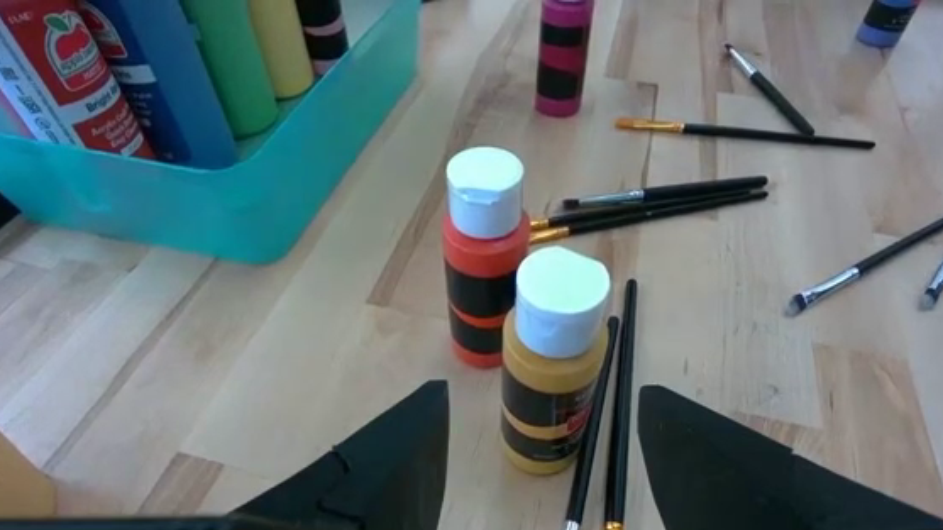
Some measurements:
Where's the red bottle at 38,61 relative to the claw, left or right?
left
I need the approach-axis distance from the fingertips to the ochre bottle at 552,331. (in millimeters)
About 53 mm along the axis.
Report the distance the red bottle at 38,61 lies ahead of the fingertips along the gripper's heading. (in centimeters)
About 17.1 cm along the axis.
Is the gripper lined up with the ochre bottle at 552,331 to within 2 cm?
yes
